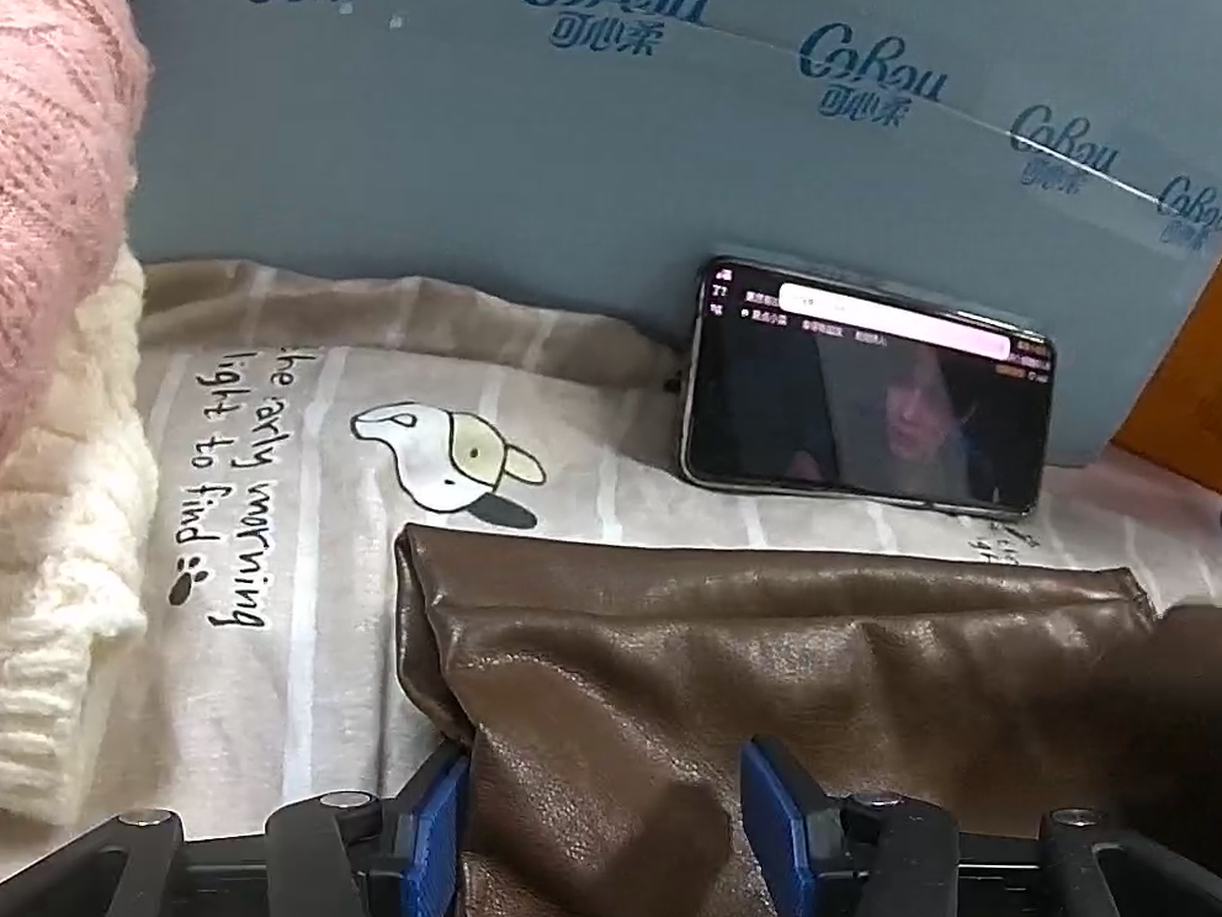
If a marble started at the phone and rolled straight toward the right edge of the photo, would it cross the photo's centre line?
no

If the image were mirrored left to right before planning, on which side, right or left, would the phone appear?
left

